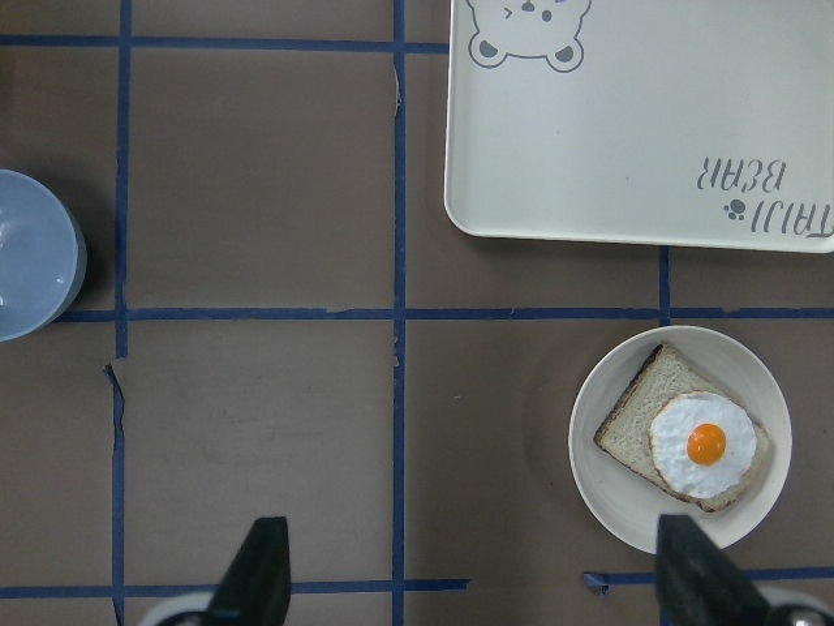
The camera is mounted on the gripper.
Input: Tell me where the bread is, measured from the fingertips: x, y, z in cm, camera axes x right, y down, z forward.
Output: (20.0, -0.4, 36.4)
